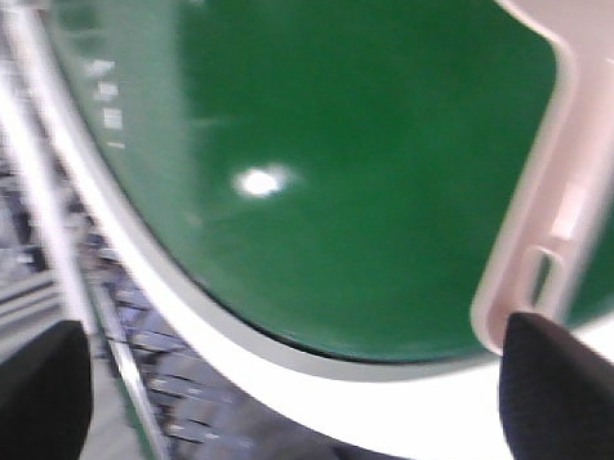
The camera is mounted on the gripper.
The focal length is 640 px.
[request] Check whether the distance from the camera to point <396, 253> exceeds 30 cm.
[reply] Yes
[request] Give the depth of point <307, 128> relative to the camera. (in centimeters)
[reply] 52.0 cm or so.
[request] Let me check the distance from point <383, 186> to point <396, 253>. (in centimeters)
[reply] About 5.2 cm.
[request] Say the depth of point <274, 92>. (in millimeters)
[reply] Roughly 545 mm from the viewpoint.
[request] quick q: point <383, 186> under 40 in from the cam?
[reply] Yes
